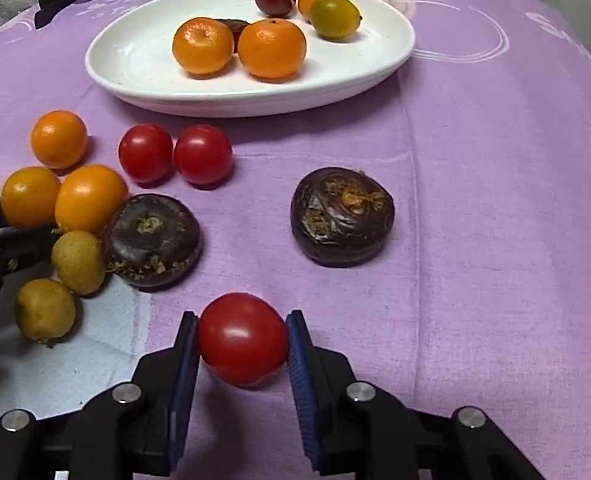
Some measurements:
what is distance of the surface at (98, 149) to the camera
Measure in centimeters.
20.5 centimeters
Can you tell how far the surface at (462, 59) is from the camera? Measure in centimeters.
25.8 centimeters
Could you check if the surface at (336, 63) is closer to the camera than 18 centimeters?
No
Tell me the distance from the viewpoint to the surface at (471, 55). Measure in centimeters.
26.3 centimeters
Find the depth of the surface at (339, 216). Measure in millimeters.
147 millimeters
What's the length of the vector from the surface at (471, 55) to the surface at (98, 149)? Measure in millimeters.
298 millimeters
